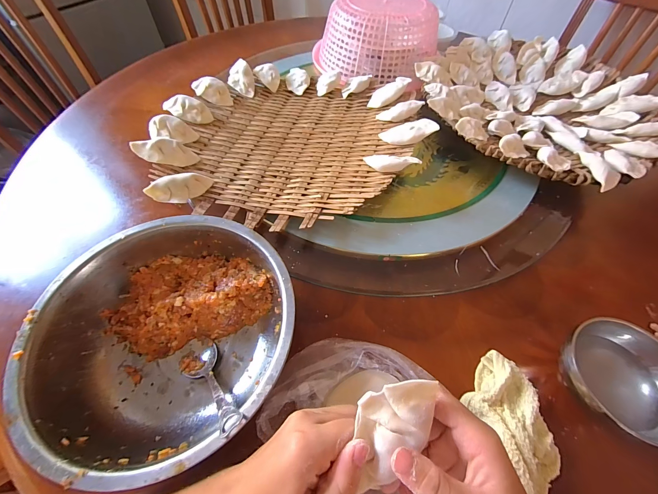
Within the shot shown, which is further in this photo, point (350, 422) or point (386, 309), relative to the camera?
point (386, 309)

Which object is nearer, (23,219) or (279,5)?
(23,219)

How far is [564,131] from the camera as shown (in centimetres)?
46.4

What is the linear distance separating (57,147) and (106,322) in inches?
17.62

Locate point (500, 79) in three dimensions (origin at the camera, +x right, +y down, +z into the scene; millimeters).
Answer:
(349, -341, 575)

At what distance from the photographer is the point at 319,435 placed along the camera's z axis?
0.560ft

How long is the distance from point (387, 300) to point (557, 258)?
265 mm

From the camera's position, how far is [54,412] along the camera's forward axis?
23.3 centimetres

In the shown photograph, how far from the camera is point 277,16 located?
1.308 metres

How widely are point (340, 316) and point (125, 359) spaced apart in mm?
243

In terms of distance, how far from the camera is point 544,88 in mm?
540

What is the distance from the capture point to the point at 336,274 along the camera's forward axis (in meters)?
0.374

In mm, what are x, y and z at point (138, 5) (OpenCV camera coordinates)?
(-917, -1162, 1362)

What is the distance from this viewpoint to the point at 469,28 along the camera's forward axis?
41.43 inches

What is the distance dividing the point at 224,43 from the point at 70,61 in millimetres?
638

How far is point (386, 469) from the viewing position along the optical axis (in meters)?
0.169

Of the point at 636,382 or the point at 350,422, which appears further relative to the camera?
the point at 636,382

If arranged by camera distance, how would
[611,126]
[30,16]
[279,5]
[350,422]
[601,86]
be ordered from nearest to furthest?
1. [350,422]
2. [611,126]
3. [601,86]
4. [30,16]
5. [279,5]

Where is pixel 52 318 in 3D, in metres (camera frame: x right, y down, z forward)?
(-0.259, 0.067, 0.265)

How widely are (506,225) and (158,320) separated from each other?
44.1 centimetres

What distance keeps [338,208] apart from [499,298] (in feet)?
0.796

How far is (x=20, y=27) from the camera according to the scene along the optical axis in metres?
0.874

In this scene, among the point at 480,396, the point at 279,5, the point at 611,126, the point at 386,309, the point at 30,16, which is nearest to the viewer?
the point at 480,396
